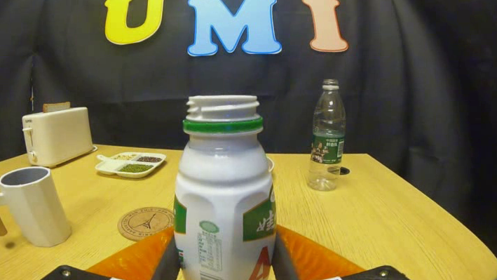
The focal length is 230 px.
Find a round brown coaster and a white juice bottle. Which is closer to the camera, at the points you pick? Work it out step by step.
Round brown coaster: at (145, 223), depth ≈ 26.7 cm
White juice bottle: at (223, 206), depth ≈ 9.7 cm
Depths: 9.7 < 26.7
Closer to the camera: white juice bottle
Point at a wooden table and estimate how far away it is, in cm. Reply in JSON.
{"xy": [391, 227], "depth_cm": 24.0}
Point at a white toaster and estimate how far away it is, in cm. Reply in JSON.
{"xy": [58, 135], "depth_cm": 55.1}
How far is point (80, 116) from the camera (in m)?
0.66
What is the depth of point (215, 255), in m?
0.10
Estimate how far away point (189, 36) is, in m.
0.81
